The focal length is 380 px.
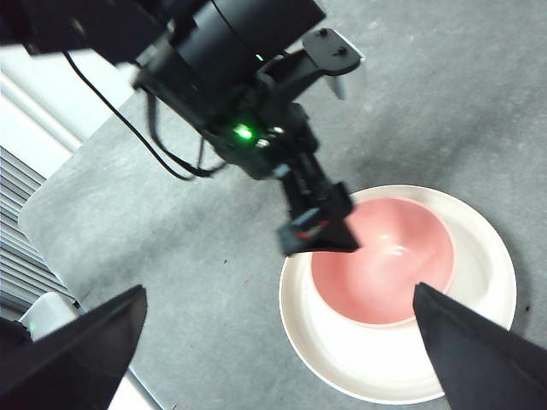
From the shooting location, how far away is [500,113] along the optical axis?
1.375ft

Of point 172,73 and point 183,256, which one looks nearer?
point 172,73

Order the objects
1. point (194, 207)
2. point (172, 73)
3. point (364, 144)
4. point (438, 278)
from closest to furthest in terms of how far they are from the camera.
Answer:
point (172, 73)
point (438, 278)
point (364, 144)
point (194, 207)

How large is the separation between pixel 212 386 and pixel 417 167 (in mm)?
311

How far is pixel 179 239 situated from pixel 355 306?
268 millimetres

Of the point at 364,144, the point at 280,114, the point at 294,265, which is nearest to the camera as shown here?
the point at 280,114

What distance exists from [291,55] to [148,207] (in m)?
0.406

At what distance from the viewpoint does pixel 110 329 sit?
0.329ft

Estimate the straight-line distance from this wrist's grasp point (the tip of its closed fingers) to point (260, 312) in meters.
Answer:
0.291

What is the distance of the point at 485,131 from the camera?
0.414 metres

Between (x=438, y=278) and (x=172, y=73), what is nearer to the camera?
(x=172, y=73)

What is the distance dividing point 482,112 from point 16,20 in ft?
1.405

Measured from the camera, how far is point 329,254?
0.357m

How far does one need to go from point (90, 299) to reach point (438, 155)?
47.1cm

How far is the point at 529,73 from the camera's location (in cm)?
43.2

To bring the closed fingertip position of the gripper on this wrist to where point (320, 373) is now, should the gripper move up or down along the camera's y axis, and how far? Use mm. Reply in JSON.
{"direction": "down", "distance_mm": 112}

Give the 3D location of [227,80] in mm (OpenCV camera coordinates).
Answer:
(-30, -71, 222)

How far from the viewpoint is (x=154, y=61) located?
216 mm

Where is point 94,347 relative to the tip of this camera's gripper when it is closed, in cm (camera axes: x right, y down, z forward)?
(-4.6, 0.5, -2.9)

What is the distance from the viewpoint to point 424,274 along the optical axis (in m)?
0.345

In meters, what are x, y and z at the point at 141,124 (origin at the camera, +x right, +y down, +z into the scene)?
(-0.260, -0.149, 0.725)

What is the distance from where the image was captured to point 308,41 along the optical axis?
0.239 m

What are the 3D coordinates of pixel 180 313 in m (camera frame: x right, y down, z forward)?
(-0.114, 0.126, 0.441)

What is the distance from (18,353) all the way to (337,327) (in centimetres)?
30.7

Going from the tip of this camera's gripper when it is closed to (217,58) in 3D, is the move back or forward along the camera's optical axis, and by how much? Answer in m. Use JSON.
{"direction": "forward", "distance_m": 0.089}

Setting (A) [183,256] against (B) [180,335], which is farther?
(A) [183,256]

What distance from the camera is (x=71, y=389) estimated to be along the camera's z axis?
86mm
